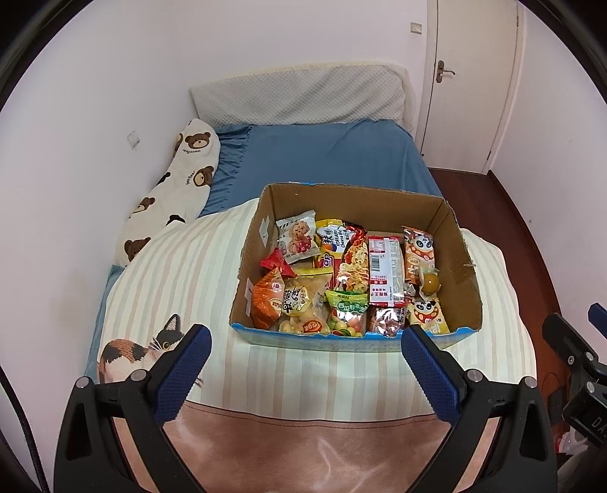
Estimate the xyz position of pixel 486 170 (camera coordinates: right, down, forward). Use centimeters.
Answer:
(179.2, -84.8, 164.3)

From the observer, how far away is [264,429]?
28.0 cm

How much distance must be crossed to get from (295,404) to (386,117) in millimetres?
1723

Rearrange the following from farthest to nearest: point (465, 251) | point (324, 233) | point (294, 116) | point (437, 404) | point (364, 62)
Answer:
1. point (294, 116)
2. point (364, 62)
3. point (324, 233)
4. point (465, 251)
5. point (437, 404)

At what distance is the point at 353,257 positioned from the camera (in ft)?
1.25

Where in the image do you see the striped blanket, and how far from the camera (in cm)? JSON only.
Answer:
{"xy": [182, 273], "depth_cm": 40.6}

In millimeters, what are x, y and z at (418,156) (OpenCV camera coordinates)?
(654, -567, 1123)

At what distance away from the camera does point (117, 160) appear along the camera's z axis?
0.78 m

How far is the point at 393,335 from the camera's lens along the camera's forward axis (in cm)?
32.1

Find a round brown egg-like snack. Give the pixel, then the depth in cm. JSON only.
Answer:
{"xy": [431, 283], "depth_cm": 34.6}

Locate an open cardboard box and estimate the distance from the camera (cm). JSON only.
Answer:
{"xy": [461, 243], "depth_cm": 31.4}

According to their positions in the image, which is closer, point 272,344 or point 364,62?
point 272,344

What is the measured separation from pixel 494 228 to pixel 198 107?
2430 millimetres

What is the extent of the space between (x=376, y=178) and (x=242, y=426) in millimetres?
1077

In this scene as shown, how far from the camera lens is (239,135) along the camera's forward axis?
4.646 ft

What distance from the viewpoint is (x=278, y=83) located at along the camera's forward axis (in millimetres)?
1233

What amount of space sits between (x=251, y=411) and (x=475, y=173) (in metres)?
2.50

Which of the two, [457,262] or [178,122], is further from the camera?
[178,122]

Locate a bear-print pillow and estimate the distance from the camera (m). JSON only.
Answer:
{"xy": [178, 182], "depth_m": 1.081}

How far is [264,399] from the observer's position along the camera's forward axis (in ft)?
0.99

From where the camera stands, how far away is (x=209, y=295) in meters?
0.38

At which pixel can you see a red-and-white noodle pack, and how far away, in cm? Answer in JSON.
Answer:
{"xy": [384, 271], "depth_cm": 36.2}

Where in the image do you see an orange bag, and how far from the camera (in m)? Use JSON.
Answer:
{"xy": [268, 300], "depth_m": 0.311}
